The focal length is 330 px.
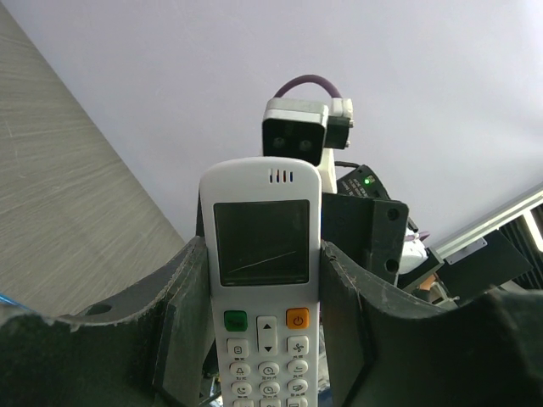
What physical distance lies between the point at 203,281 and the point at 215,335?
1.30 inches

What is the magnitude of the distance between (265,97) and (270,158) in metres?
0.622

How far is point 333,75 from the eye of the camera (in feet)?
2.316

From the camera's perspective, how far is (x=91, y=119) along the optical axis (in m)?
0.676

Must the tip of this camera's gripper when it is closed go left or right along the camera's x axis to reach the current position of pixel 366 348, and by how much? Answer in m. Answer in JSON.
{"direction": "right", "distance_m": 0.023}

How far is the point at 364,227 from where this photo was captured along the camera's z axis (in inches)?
8.48

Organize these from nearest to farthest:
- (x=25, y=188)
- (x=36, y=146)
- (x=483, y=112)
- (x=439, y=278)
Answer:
(x=25, y=188) < (x=36, y=146) < (x=483, y=112) < (x=439, y=278)

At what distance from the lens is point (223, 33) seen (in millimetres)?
670

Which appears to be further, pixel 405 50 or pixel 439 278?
pixel 439 278

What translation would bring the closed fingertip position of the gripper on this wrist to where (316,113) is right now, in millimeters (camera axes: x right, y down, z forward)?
(31, -77, 62)

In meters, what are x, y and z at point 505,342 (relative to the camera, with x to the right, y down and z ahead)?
(0.024, 0.014, 0.034)

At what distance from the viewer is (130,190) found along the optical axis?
655 millimetres

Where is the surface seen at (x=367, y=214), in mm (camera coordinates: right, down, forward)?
(61, 6, 214)

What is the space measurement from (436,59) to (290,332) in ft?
2.499

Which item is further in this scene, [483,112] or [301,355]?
[483,112]

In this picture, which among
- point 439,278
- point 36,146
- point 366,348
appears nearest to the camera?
point 366,348

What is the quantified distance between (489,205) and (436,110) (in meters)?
0.279

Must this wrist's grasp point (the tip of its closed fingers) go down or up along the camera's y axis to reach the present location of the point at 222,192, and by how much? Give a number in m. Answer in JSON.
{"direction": "up", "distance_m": 0.023}

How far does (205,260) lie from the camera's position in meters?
0.123

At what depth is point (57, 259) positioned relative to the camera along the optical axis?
0.394 metres

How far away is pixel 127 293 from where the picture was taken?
0.086 metres

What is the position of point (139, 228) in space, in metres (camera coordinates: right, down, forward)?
(-0.243, 0.042, 0.607)

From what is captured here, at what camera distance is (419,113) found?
2.423 ft

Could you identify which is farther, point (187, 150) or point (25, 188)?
point (187, 150)

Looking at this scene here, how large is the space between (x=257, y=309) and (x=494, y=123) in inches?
32.98

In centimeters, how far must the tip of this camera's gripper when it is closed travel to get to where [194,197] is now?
62.9

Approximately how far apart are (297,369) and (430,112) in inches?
29.26
